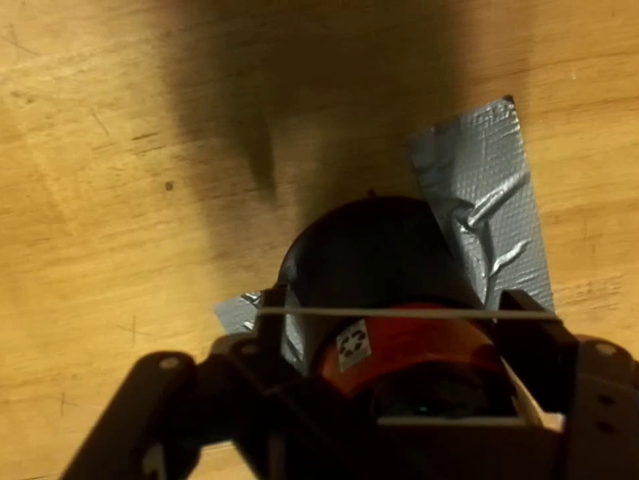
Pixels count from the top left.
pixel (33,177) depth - 21.4 cm
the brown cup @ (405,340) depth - 15.2 cm
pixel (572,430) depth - 8.7 cm
